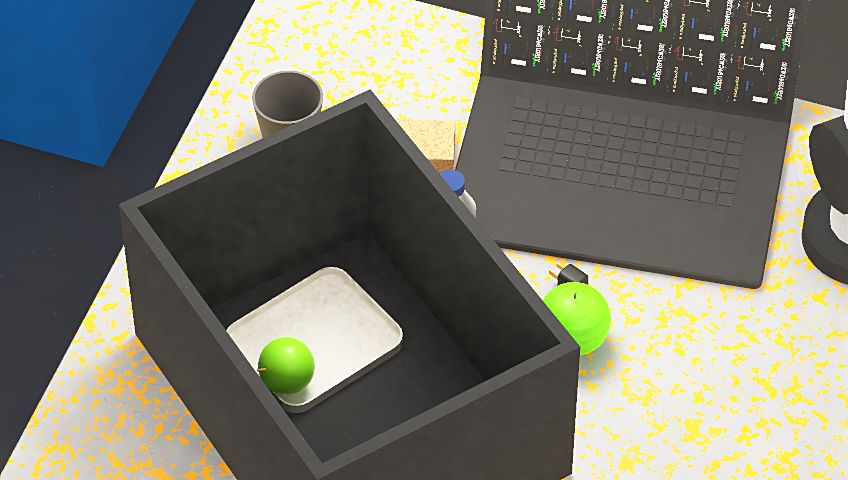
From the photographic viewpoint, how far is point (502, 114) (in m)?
3.392

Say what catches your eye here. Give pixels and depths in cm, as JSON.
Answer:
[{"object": "laptop", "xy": [635, 131], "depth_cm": 337.5}]

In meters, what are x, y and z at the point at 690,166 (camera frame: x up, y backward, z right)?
(0.083, -3.342, 0.299)

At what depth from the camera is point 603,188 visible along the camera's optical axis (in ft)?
10.902

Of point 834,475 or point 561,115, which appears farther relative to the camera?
point 561,115

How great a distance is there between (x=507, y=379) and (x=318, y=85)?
558 millimetres

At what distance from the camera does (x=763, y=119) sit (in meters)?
3.387

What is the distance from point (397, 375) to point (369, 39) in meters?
0.491

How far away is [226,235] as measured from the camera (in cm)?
315.3

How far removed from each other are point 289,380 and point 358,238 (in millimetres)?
242

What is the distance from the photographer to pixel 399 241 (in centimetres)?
321.9

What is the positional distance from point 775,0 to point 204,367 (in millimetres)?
783

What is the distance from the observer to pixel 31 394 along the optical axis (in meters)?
4.008

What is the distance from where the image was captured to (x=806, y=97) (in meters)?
4.343

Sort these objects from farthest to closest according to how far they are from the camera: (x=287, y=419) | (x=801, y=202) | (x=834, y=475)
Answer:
(x=801, y=202) > (x=834, y=475) > (x=287, y=419)

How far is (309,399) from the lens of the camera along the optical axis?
314.8 cm

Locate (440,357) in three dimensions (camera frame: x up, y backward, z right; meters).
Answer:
(-0.126, -3.186, 0.018)
